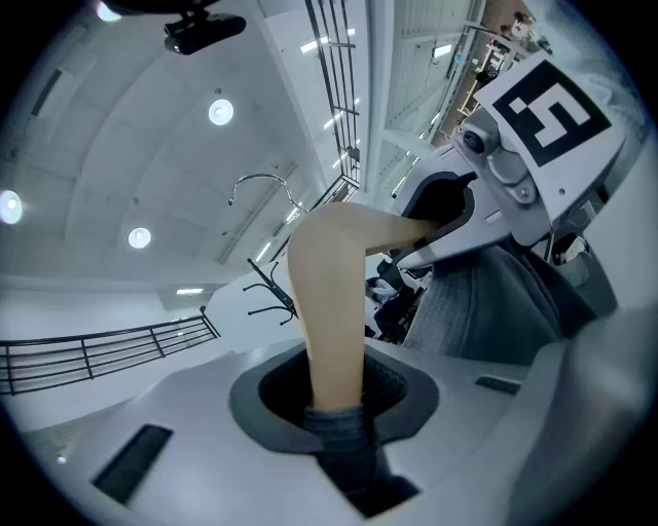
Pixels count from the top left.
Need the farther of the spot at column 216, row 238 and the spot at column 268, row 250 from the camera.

the spot at column 268, row 250

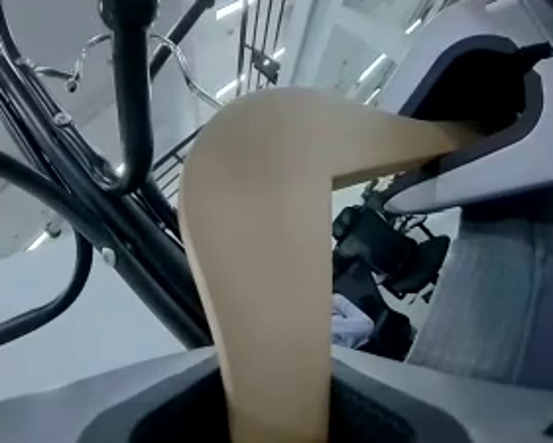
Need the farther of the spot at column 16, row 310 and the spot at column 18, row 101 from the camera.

the spot at column 16, row 310

